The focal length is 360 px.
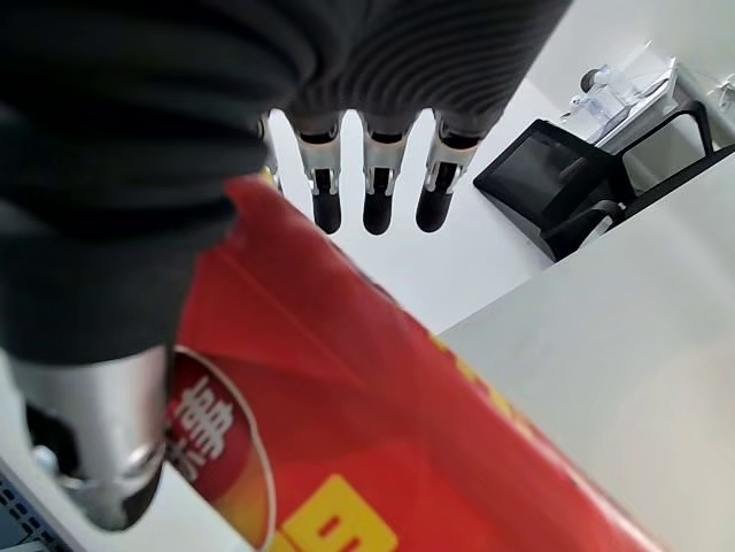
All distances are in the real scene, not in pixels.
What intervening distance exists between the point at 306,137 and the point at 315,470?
11.3 centimetres

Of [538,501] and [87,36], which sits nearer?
[87,36]

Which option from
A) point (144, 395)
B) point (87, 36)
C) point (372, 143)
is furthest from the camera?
point (372, 143)

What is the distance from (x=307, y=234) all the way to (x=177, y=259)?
3.2 centimetres

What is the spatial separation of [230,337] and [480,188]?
1182 millimetres

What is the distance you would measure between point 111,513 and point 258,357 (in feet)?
0.135

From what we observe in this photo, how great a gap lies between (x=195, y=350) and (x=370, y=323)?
37mm

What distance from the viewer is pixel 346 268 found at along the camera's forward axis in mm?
79

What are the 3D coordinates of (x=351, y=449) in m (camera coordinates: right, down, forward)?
(0.000, 0.030, 0.070)

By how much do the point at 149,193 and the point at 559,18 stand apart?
75mm

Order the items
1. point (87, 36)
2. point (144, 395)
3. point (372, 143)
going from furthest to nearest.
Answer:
point (372, 143), point (144, 395), point (87, 36)

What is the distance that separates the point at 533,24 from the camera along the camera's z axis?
6.1cm

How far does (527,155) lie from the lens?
122.8cm

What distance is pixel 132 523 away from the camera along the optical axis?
0.249 ft

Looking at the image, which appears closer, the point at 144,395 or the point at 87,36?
the point at 87,36

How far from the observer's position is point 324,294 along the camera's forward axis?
0.076 metres

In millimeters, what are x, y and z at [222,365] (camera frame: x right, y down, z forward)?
(-26, 15, 75)

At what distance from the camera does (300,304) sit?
0.248 feet

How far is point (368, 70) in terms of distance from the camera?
7.0cm

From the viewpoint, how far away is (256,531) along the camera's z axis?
7.1 centimetres

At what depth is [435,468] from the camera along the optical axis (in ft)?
0.225

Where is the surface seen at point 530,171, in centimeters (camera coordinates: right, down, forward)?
(59.4, -40.1, 120.2)

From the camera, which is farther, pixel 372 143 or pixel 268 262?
pixel 372 143
